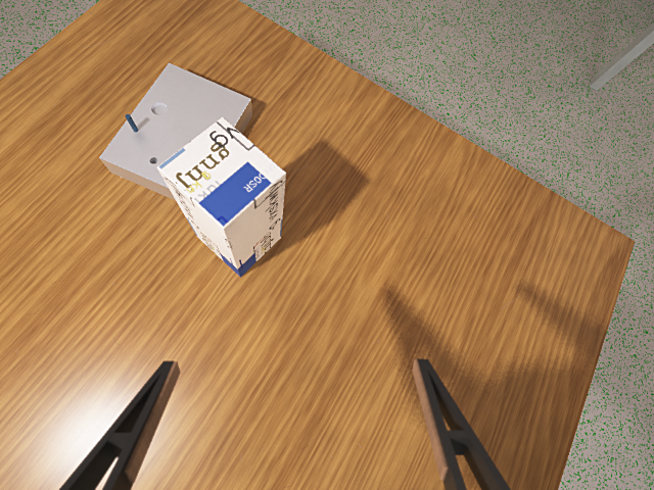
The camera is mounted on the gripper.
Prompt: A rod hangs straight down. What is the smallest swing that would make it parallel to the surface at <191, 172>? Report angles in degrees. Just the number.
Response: 90

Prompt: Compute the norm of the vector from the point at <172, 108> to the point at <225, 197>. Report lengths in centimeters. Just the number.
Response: 18

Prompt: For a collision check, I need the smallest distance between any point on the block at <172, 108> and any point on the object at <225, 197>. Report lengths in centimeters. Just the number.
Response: 2

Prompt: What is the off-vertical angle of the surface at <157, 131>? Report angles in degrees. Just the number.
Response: 90

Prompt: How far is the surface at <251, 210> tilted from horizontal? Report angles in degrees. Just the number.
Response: 89

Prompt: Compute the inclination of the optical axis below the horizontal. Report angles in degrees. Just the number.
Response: 71

